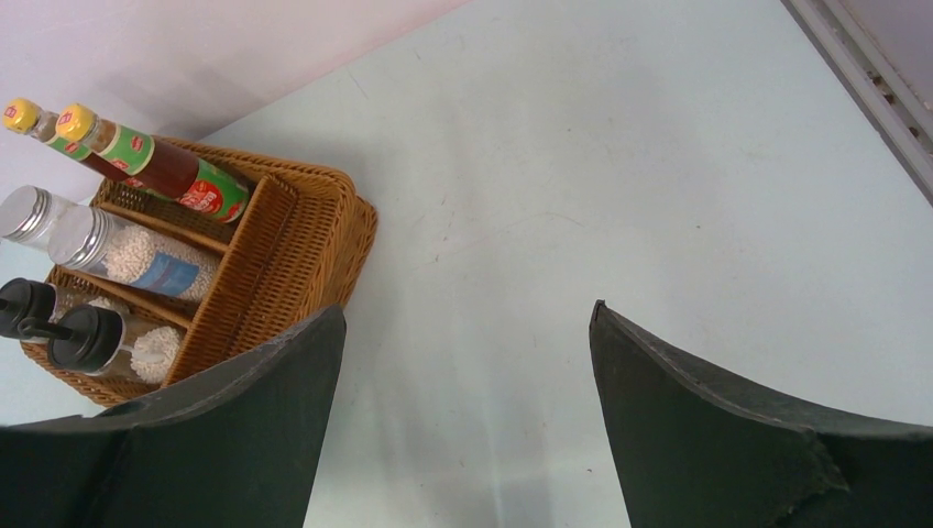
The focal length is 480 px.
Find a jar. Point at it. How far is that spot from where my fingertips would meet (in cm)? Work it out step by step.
Where the fingertips would meet: pixel (465, 318), depth ≈ 14.9 cm
Jar: pixel (101, 244), depth ≈ 41.7 cm
Ahead = object depth − fingertip depth = 41.7 − 14.9 = 26.8 cm
Right of the fingertips ≈ -32.7 cm
Down from the fingertips ≈ -3.4 cm
Straight-line distance = √(ahead² + right² + down²) = √(26.8² + (-32.7)² + (-3.4)²) = 42.4 cm
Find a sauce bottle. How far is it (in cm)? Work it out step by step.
Position in the image: (160, 164)
Edges: (142, 182), (163, 140)
Size in the image = √((163 − 142)² + (182 − 140)²) = 47 px
Real size ≈ 4.5 cm
Depth = focal length × real size ÷ size in the image = 480 × 4.5 ÷ 47 = 46.0 cm
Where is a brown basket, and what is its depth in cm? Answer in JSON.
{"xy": [296, 246], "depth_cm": 52.2}
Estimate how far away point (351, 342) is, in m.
0.463
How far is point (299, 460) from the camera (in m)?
0.108
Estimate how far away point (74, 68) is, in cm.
54.2
